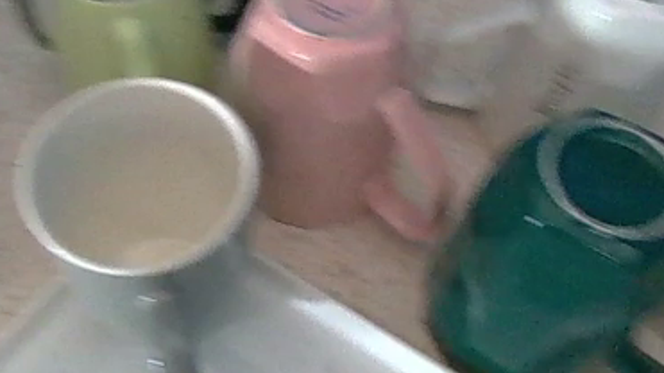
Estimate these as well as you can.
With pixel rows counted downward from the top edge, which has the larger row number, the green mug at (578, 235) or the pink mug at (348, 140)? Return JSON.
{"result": "the green mug"}
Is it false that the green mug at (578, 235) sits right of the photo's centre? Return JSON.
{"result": "no"}
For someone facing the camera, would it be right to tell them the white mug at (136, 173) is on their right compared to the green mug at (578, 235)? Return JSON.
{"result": "yes"}
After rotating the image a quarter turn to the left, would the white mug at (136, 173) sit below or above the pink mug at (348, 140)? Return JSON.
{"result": "below"}
